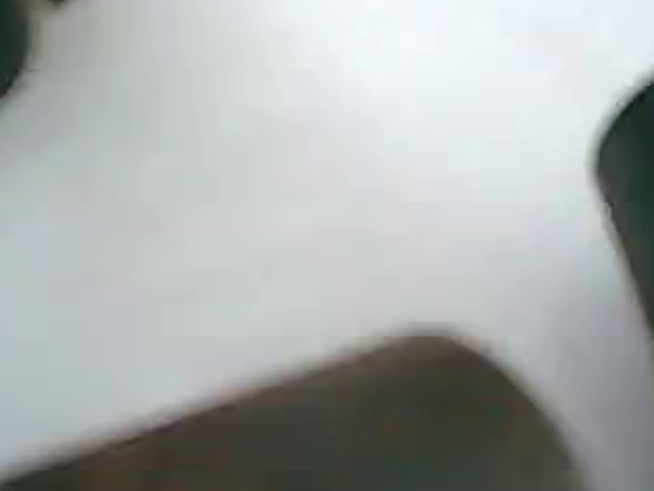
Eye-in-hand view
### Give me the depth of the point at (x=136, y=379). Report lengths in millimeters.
138

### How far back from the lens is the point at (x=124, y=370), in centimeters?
13.7

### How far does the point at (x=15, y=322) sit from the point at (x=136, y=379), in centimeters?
1.9

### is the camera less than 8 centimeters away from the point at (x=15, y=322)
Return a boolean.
false

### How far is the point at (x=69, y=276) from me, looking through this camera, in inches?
5.1

